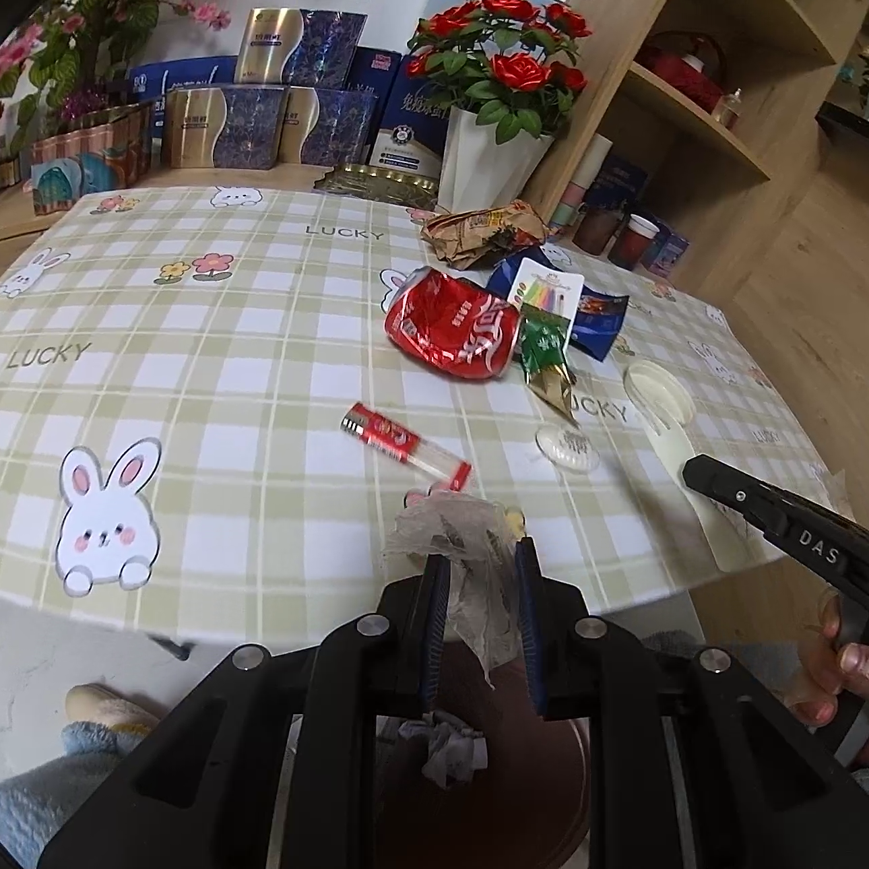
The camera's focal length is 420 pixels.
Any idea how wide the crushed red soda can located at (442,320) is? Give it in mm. That'd be about 95 mm.
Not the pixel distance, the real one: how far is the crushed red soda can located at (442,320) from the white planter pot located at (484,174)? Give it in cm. 41.9 cm
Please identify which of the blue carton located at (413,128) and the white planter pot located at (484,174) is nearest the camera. The white planter pot is nearer the lens.
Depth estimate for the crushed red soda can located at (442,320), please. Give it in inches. Roughly 12.2 in.
